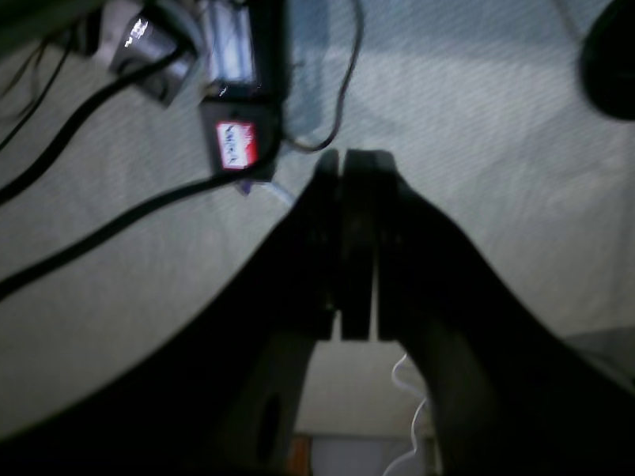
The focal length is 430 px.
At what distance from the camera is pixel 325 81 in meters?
0.256

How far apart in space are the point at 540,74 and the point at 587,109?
1.62 inches

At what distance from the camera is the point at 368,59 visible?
245 mm

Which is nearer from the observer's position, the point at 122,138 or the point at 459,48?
the point at 459,48

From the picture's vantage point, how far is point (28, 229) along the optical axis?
1.133 ft

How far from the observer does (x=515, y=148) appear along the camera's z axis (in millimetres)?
271

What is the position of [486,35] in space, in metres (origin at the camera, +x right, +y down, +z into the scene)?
(0.095, -0.113, 0.230)

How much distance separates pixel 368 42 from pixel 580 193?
18.2 centimetres

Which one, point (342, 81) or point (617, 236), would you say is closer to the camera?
point (342, 81)

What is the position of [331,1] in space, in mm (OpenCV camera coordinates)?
(8, -127, 228)

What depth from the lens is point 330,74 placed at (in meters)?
0.253

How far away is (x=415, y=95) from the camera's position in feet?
0.837

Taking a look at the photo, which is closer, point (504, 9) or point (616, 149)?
point (504, 9)

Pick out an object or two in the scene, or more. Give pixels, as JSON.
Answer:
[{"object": "similar labelled box", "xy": [235, 144]}]

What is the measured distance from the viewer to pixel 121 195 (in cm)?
31.9

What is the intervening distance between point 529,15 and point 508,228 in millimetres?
148

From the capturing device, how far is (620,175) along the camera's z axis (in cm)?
27.5
